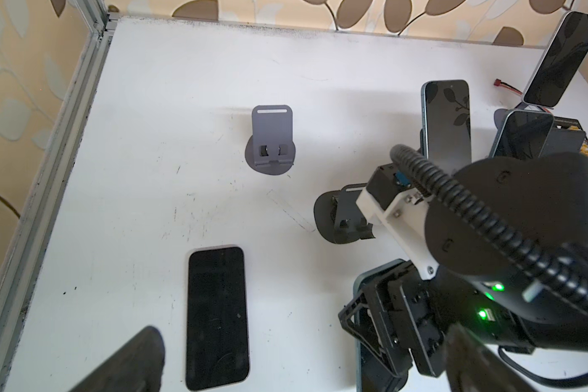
Tell me how far into the scene the dark phone stand sits, measured from the camera. Answer: That's 14.7 inches.
check: width of the purple phone < 2 inches? Answer: nope
please estimate depth for the purple phone Answer: 13.5 inches from the camera.
